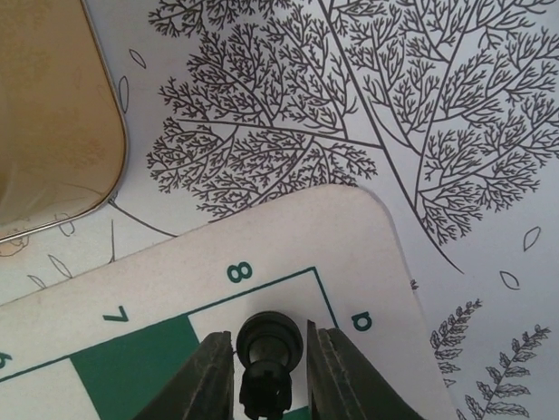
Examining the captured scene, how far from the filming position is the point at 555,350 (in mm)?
106

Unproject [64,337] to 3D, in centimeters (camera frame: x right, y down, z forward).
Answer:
(-6.1, 3.6, 10.7)

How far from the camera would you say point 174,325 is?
0.106 meters

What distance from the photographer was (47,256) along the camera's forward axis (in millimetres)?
106

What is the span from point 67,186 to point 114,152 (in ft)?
0.065

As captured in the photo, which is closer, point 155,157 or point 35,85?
point 35,85

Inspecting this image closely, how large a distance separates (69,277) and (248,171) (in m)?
0.058

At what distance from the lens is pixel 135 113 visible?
100mm

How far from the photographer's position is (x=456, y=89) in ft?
0.319

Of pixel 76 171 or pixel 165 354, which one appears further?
pixel 165 354

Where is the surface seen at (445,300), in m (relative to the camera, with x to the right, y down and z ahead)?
(0.044, 0.024, 0.105)

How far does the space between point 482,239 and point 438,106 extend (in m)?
0.036

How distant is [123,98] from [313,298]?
72mm

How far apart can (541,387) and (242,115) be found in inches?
4.32

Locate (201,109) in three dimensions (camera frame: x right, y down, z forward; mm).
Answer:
(-20, -26, 99)

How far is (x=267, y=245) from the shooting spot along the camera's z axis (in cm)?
10.3

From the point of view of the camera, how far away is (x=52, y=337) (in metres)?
0.107

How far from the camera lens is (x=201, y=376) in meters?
0.068

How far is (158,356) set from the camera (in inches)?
4.23

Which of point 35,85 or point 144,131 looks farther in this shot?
point 144,131

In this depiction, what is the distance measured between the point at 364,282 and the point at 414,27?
6.5 centimetres
